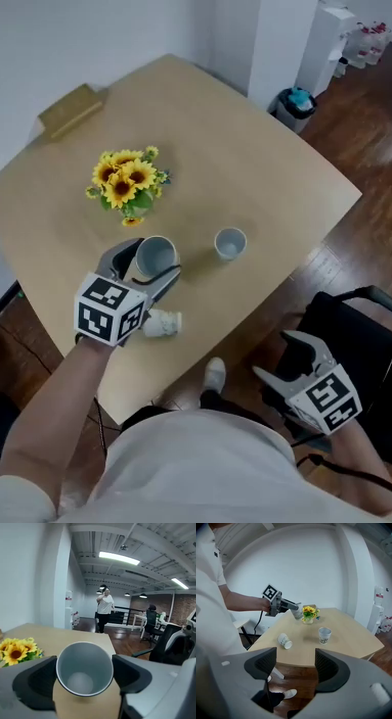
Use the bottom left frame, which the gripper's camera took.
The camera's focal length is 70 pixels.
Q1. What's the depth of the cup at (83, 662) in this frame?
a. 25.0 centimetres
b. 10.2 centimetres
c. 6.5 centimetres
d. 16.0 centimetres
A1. b

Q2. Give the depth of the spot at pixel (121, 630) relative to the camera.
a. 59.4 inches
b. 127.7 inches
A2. b

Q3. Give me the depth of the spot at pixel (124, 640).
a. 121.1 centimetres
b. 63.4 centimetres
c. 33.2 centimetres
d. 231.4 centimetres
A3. d

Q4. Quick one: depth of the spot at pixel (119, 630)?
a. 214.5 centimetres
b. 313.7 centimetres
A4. b

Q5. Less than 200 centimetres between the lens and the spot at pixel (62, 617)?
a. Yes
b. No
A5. a

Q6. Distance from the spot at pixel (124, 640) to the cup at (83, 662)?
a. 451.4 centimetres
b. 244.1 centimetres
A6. b

